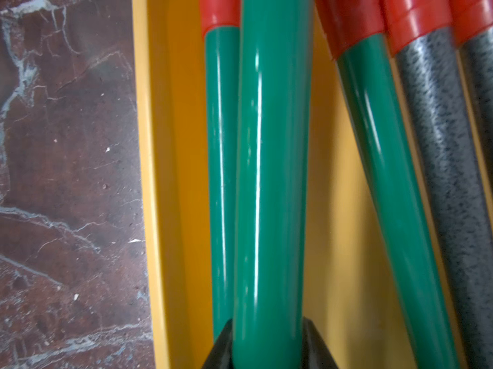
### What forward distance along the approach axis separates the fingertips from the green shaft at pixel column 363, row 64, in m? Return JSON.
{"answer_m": 0.049}

